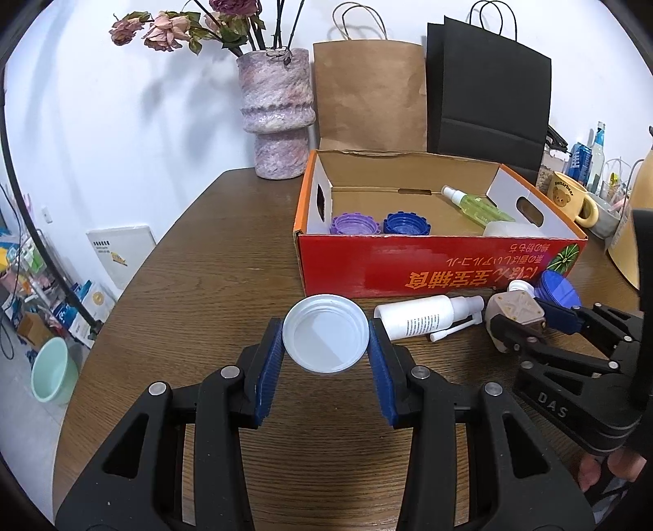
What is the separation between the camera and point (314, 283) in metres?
0.204

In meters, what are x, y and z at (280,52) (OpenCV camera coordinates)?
(-0.067, -0.308, 0.278)

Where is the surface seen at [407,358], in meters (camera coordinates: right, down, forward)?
(0.030, 0.036, 0.084)

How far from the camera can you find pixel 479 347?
169 mm

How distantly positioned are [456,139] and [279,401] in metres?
0.452

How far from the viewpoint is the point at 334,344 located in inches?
4.24

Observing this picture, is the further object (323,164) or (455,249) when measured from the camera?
(323,164)

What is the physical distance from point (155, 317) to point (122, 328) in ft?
0.149

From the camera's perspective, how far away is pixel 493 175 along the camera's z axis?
0.350 meters

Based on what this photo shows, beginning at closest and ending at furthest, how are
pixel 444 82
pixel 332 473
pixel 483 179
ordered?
pixel 332 473, pixel 444 82, pixel 483 179

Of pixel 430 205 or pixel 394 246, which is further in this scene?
pixel 430 205

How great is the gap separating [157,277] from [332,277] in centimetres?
20.8

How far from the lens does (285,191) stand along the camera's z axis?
0.397 metres

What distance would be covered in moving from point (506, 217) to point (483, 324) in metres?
0.169

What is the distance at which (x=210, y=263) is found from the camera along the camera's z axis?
0.264m

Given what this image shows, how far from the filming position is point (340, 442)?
126 mm

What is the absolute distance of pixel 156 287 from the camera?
23.5cm

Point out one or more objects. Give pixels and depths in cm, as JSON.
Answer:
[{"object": "black bag", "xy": [490, 90], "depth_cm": 29.2}, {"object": "pink vase", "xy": [278, 114], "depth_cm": 34.8}, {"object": "white round lid", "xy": [325, 333], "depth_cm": 11.1}, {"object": "brown paper bag", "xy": [369, 94], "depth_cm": 36.9}, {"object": "wooden table", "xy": [204, 266], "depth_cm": 26.0}]
